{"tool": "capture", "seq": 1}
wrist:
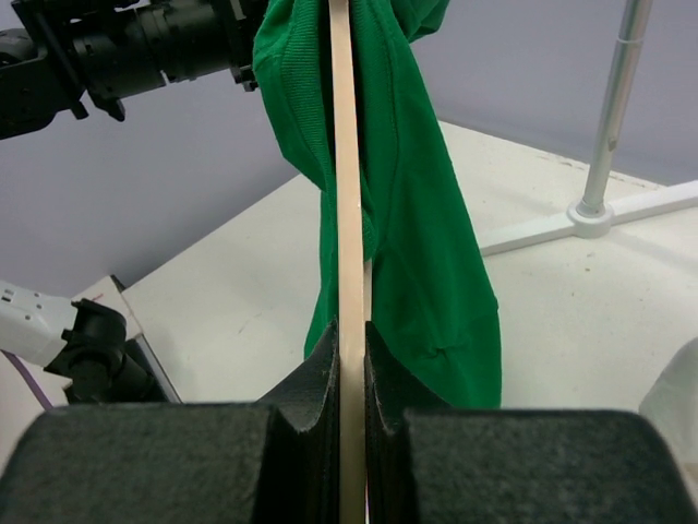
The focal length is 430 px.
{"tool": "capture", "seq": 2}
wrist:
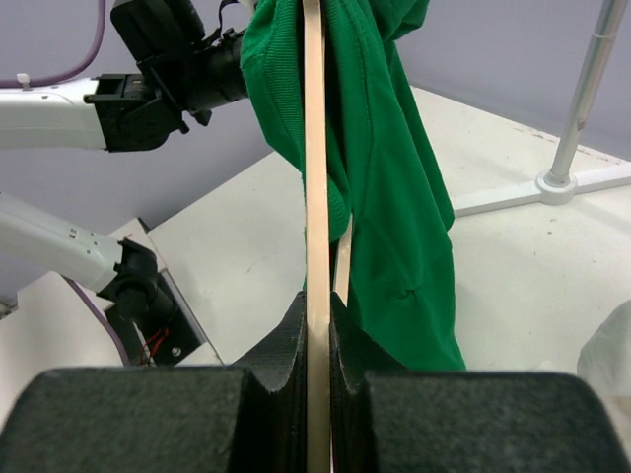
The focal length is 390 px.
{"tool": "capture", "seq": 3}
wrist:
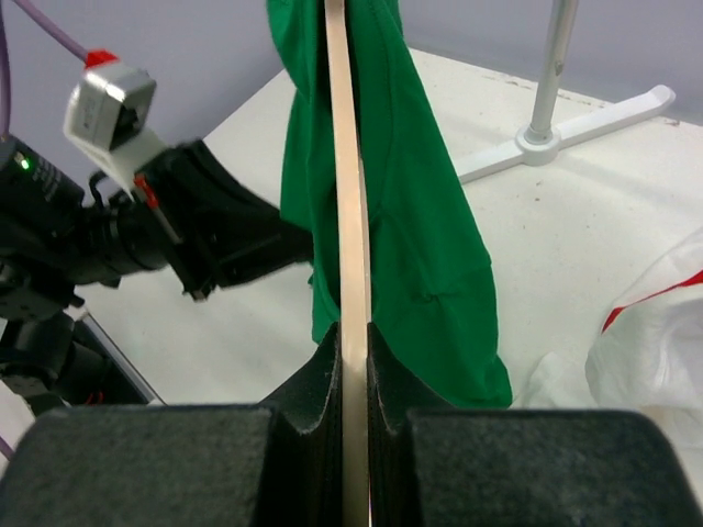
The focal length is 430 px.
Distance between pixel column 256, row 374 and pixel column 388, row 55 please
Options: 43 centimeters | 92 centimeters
43 centimeters
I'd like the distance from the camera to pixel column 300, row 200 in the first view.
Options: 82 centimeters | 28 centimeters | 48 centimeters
82 centimeters
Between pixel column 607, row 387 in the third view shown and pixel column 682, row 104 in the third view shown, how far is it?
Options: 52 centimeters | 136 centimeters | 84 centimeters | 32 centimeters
52 centimeters
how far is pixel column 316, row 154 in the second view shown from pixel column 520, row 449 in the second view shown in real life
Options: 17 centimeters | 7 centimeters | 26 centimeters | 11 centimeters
11 centimeters
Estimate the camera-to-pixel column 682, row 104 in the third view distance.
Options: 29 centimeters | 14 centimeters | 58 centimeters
58 centimeters
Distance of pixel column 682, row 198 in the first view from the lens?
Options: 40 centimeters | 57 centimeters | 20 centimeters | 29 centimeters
57 centimeters
